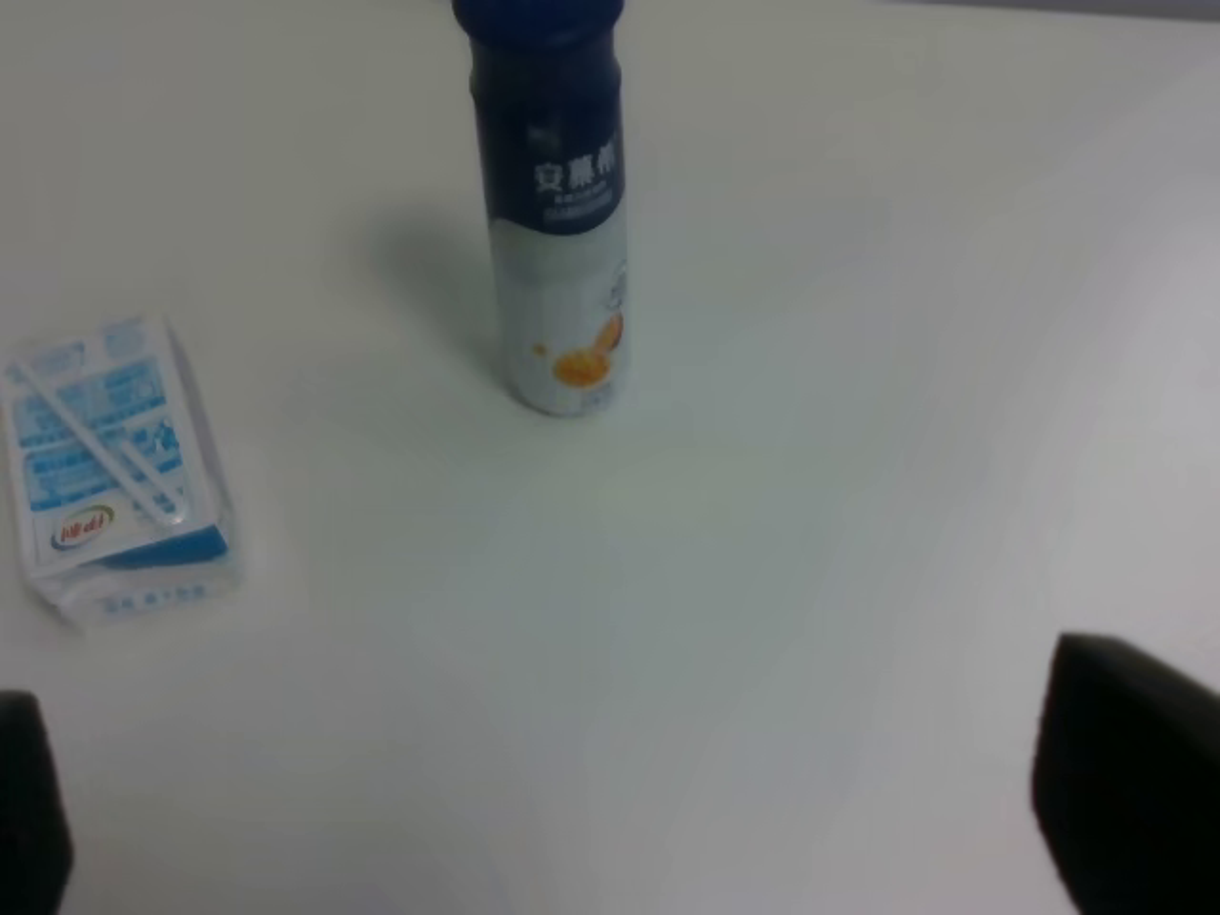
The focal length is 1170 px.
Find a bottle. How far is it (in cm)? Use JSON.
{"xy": [548, 77], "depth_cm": 33.2}
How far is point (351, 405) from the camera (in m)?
0.470
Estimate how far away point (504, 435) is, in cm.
46.0
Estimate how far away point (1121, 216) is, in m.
0.520
